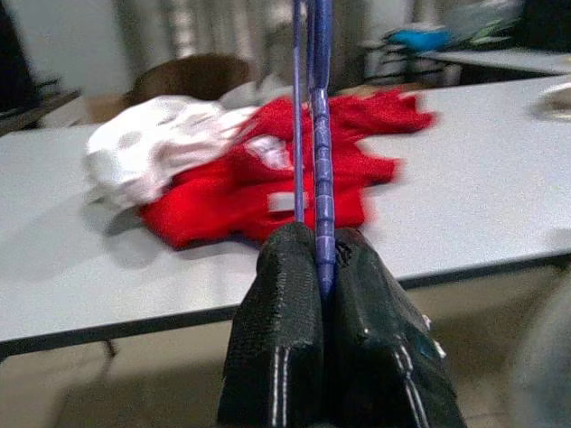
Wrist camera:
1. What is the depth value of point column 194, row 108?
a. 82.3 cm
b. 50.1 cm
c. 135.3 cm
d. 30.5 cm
b
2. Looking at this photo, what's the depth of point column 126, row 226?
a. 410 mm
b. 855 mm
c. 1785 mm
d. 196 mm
a
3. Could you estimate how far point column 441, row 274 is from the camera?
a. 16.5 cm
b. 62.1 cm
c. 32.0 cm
c
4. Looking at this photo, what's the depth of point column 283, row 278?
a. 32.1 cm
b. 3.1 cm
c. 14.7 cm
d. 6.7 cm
d
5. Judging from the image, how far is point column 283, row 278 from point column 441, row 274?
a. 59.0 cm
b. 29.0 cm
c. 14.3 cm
b
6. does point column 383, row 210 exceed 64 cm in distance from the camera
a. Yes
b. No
b
